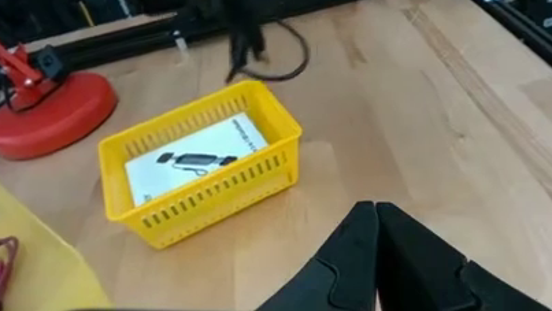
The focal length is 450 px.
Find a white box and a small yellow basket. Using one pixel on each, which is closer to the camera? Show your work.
White box: pixel (214, 147), depth ~ 38.1 cm
Small yellow basket: pixel (214, 196), depth ~ 33.8 cm
Comparison: 33.8 < 38.1
Answer: small yellow basket
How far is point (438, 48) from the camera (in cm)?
51.6
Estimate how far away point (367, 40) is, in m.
0.563
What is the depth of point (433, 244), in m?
0.080
